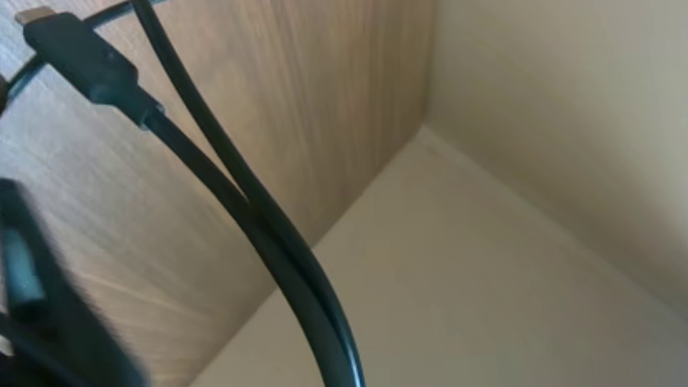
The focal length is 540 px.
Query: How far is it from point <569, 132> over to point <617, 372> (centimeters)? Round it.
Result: 42
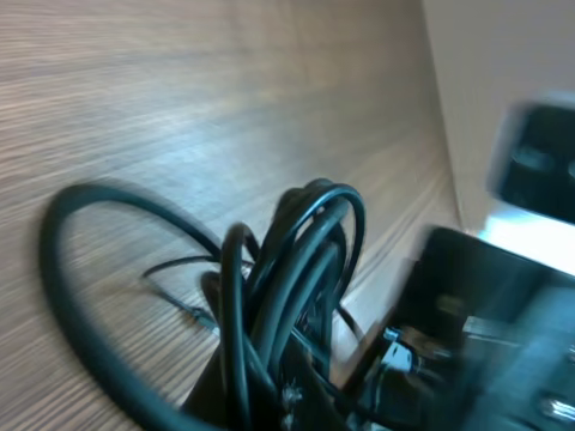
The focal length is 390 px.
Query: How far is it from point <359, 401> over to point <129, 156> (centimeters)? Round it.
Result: 38
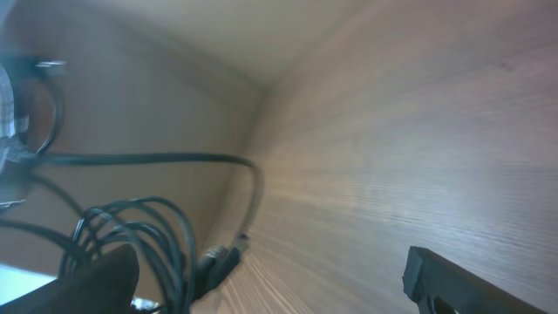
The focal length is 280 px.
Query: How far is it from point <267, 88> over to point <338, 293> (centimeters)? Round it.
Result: 76
